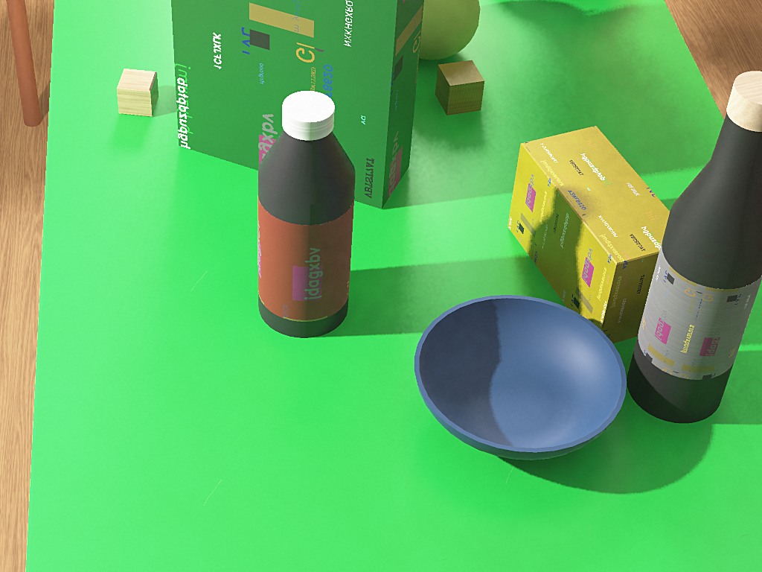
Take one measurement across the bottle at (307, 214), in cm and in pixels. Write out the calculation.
True size ≈ 5.7 cm
Endpoints: (257, 214), (353, 214)
Apparent size = 353 - 257 = 96 px
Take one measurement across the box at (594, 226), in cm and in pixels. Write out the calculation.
True size ≈ 9.3 cm
Endpoints: (541, 272), (645, 183)
Apparent size = √((645 - 541)² + (272 - 183)²) = 137 px
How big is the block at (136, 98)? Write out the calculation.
True size ≈ 3.4 cm
Endpoints: (135, 115), (139, 70)
Apparent size = √((139 - 135)² + (115 - 70)²) = 45 px
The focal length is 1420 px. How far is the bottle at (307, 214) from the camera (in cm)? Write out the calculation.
Depth = focal length × true size / apparent size = 1420 × 5.7 / 96 = 84.3 cm
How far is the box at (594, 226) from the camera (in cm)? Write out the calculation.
Depth = focal length × true size / apparent size = 1420 × 9.3 / 137 = 96.4 cm
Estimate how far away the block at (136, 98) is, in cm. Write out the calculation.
Depth = focal length × true size / apparent size = 1420 × 3.4 / 45 = 107.3 cm
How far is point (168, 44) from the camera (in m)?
1.13
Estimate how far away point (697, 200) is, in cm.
77.7
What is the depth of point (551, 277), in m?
0.95
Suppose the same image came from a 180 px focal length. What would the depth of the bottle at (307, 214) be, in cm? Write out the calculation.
Depth = focal length × true size / apparent size = 180 × 5.7 / 96 = 10.7 cm
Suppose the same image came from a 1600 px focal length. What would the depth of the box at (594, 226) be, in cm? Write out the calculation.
Depth = focal length × true size / apparent size = 1600 × 9.3 / 137 = 108.6 cm
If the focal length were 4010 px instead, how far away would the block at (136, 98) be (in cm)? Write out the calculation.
Depth = focal length × true size / apparent size = 4010 × 3.4 / 45 = 303.0 cm
